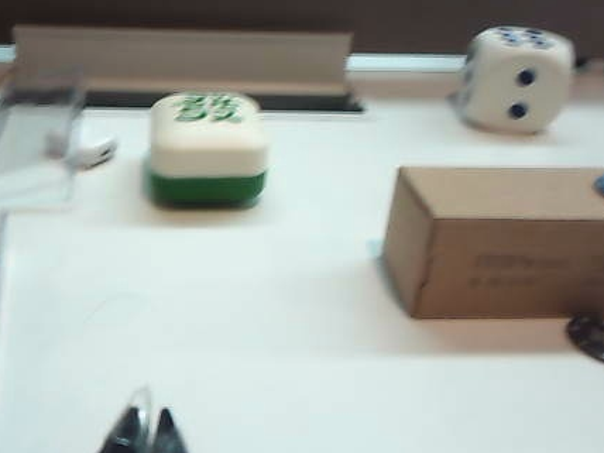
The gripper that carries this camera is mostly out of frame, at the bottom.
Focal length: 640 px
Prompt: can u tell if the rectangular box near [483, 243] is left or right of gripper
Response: right

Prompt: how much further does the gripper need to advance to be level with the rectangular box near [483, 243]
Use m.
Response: 0.229

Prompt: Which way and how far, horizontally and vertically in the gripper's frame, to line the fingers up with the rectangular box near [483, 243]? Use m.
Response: 0.158 right, 0.124 down

